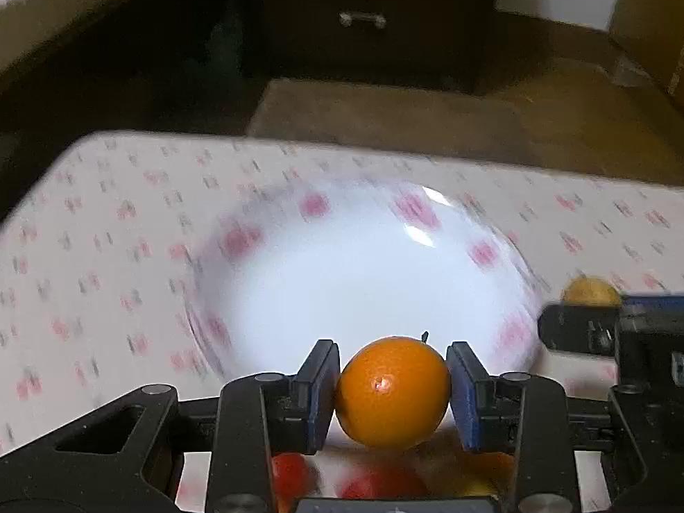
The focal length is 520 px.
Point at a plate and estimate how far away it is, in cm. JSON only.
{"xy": [361, 260], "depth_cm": 31.7}
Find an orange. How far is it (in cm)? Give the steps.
Location: (395, 386)
Endpoints: (389, 449), (396, 337)
Size in pixels = sqrt((396 - 389)**2 + (449 - 337)**2) = 112 px
True size ~ 3.1 cm
Distance from the camera = focal length * true size / size in pixels = 520 * 3.1 / 112 = 14.4 cm
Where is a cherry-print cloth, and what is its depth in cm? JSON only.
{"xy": [68, 314], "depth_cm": 25.9}
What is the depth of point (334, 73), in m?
1.11
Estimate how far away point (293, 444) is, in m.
0.10
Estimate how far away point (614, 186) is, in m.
0.42
